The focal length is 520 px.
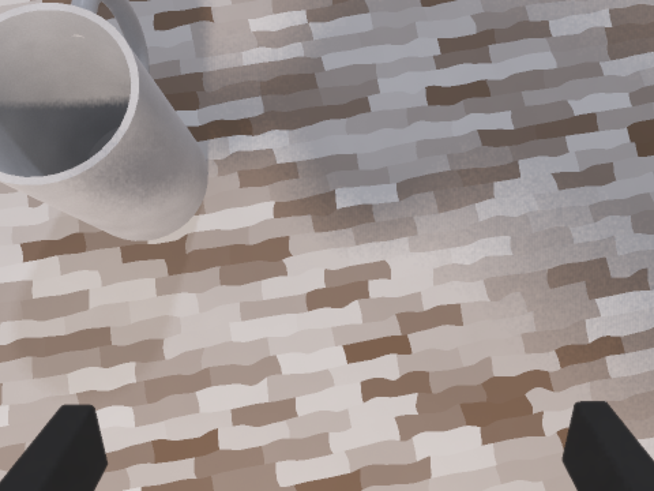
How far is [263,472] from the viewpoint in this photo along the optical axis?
0.884 feet

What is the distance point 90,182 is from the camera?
7.84 inches

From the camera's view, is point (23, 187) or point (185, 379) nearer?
point (23, 187)

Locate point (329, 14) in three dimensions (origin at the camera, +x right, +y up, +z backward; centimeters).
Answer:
(0.1, 14.0, -31.6)

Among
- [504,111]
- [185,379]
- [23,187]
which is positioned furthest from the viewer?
[504,111]

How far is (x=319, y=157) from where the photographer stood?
300mm

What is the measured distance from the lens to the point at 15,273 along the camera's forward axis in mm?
291

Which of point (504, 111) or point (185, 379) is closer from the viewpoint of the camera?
point (185, 379)

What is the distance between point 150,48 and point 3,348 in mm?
187

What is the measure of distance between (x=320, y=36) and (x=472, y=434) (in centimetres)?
24.2

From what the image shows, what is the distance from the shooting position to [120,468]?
0.271 metres

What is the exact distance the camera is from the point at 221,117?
30.5 cm

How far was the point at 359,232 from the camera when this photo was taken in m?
0.291

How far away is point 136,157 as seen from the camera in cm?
20.8

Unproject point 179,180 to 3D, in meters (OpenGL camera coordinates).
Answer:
(-0.071, 0.031, -0.254)

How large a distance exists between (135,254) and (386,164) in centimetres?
14.9

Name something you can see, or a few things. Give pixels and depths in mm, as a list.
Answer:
- mug [64, 112]: 263 mm

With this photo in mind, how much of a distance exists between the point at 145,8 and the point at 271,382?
23.4cm
